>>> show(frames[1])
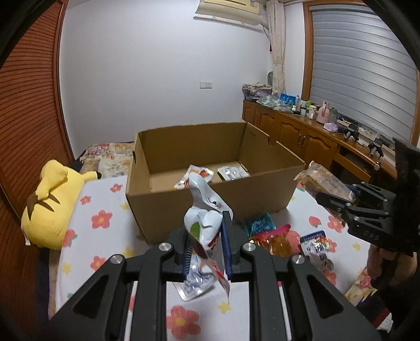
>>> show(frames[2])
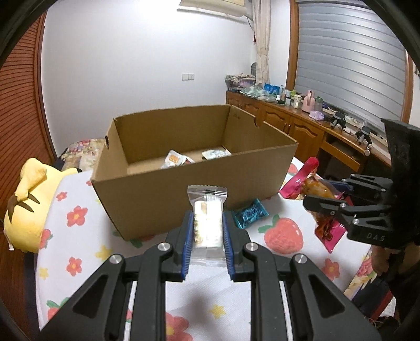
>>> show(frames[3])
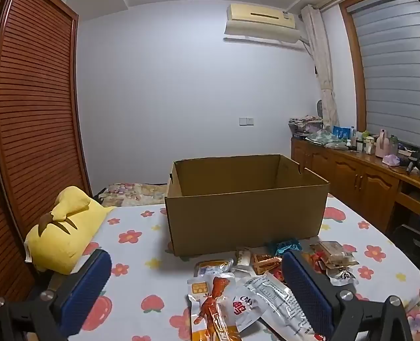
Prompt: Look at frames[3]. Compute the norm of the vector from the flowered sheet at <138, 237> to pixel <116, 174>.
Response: 200.1 centimetres

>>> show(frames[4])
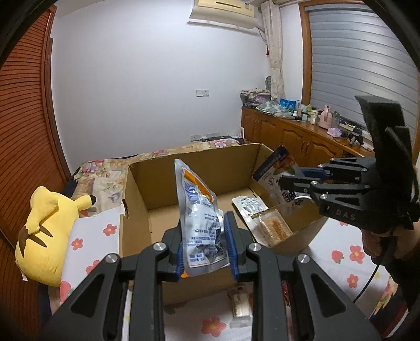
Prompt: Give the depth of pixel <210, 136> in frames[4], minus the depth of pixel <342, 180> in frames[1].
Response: 92.9 centimetres

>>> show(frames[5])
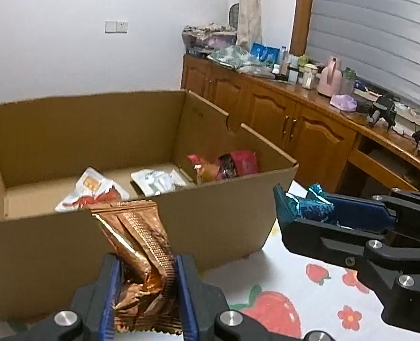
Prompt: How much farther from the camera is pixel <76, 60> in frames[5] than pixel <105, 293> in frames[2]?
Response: 175.1 centimetres

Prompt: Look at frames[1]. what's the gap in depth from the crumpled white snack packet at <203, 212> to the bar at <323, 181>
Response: 7.5 centimetres

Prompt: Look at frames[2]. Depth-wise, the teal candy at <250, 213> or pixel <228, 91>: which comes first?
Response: the teal candy at <250, 213>

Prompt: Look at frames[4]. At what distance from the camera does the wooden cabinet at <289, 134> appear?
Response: 145.6 centimetres

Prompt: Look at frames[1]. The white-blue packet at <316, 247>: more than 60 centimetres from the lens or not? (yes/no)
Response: no

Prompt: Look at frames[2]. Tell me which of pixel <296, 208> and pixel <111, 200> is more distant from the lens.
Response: pixel <296, 208>

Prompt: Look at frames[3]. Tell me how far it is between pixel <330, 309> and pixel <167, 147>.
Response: 222.5 centimetres

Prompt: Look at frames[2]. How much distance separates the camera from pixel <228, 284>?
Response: 17.2 centimetres

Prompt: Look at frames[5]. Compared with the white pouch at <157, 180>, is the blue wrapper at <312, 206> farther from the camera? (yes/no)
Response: no

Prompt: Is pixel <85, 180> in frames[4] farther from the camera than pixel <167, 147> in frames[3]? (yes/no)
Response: no

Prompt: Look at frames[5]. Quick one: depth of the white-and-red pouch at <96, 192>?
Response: 35.0 centimetres

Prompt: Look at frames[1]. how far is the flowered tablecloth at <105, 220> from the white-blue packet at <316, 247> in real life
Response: 42.8 centimetres

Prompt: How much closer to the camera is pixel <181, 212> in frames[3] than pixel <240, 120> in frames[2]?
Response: 5.6 centimetres

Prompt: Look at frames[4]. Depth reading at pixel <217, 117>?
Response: 210.9 centimetres

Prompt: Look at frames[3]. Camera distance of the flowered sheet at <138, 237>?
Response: 40.9 centimetres

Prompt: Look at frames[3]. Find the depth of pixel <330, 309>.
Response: 5.3 centimetres

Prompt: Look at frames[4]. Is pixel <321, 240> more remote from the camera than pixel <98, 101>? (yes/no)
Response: no

